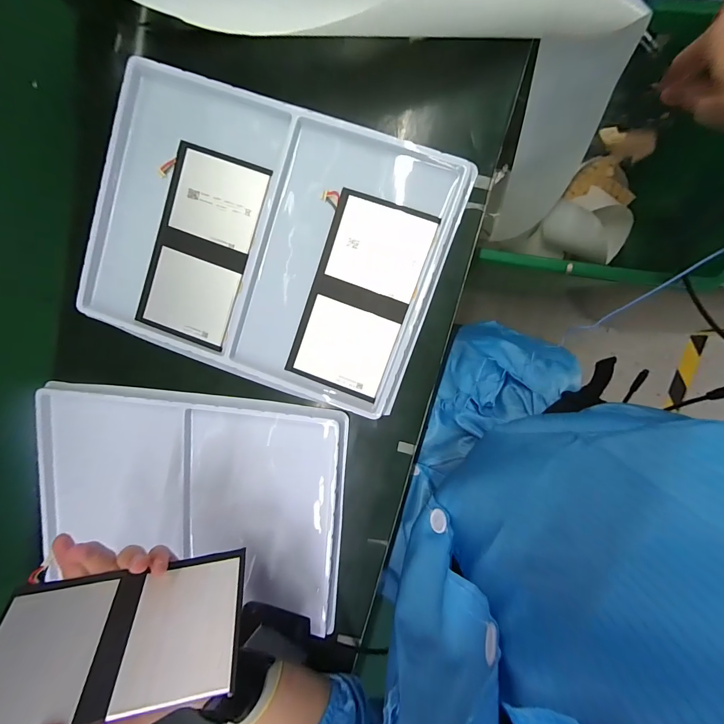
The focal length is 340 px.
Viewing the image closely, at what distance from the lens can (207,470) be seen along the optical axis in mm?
354

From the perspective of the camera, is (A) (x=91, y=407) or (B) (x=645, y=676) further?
(A) (x=91, y=407)

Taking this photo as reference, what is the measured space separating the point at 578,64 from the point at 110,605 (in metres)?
0.662

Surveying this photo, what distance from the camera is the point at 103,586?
269mm

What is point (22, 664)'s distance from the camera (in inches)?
9.29

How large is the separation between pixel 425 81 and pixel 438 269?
0.198 meters

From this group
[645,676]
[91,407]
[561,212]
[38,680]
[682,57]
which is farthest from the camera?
[561,212]

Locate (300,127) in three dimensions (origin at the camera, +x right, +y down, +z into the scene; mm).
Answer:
(-53, -204, 299)

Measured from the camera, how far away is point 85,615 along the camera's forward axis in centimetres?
25.4

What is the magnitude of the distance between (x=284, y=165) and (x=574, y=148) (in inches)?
14.62

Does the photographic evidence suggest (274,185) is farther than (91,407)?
No

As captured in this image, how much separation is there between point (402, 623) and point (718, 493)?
0.259 m

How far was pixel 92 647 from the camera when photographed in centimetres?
24.2

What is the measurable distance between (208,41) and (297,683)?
0.605 meters

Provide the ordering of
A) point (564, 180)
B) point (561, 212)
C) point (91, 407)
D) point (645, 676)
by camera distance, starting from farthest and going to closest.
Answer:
point (561, 212)
point (564, 180)
point (91, 407)
point (645, 676)

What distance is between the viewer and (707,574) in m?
0.151

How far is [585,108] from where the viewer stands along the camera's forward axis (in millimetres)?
395

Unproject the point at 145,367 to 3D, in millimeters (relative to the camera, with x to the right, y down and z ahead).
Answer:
(-310, 7, 494)

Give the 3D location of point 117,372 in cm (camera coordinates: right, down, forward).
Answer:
(-33.5, 1.5, 47.3)

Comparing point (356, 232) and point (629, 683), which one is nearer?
point (629, 683)

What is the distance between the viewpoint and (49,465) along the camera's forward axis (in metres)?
0.375

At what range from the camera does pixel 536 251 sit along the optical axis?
0.605 m

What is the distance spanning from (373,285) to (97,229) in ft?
0.883
